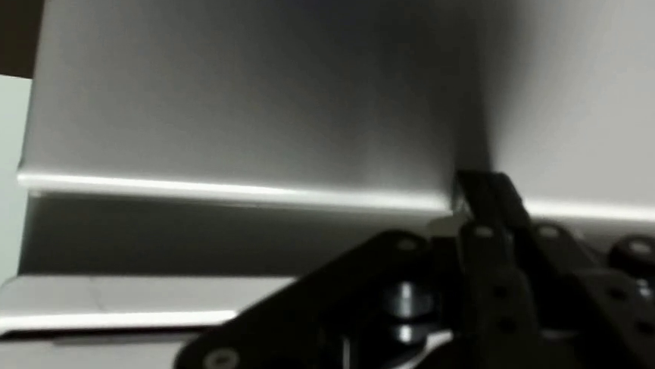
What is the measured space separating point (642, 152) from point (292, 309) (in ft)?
0.465

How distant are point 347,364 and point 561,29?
13.2 cm

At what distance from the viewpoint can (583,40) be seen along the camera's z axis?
177 millimetres

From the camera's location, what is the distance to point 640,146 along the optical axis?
0.180m

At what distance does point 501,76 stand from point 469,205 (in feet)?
0.173

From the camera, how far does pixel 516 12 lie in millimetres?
174

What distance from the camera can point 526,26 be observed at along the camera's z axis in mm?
174

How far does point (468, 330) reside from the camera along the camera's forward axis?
8.8 cm

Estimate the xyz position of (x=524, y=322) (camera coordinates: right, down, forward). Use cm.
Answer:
(3.2, 2.2, 8.8)

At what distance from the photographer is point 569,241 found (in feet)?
0.399

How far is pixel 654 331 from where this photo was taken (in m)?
0.084

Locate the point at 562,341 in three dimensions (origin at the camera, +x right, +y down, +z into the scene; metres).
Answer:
(0.040, 0.027, 0.093)

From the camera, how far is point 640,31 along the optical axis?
0.592ft

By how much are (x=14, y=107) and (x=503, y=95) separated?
0.616 meters

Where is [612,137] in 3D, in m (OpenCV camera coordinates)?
(0.095, -0.016, 0.179)

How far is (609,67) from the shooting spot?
0.179 metres

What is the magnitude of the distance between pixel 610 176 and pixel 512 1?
0.219 ft

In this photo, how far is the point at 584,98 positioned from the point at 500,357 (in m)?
0.128
